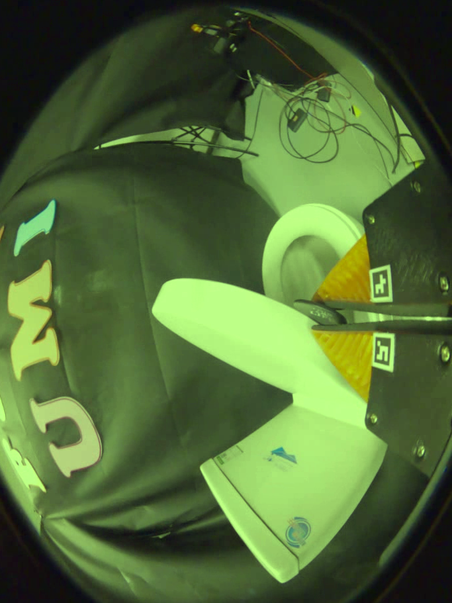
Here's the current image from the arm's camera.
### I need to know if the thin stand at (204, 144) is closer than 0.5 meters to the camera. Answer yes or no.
no

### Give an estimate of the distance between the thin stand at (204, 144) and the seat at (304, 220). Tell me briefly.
Close to 0.849 meters.

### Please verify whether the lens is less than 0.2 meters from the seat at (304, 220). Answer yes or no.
no

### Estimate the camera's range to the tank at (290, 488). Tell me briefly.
About 0.235 meters.

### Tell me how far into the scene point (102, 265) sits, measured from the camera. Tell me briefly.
Around 0.549 meters.

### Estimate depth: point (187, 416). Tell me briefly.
About 0.617 meters.

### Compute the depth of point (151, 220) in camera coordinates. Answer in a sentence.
It's 0.621 meters away.

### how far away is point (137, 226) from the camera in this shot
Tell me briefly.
Maybe 0.601 meters.

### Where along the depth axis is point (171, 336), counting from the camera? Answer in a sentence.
I'd say 0.625 meters.

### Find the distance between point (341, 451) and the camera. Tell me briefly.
Somewhere near 0.263 meters.

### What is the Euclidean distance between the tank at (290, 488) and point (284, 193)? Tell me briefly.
Around 1.064 meters, point to point.

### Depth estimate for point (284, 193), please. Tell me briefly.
Approximately 0.899 meters.

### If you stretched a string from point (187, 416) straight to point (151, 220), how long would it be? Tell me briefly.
Estimated: 0.635 meters.

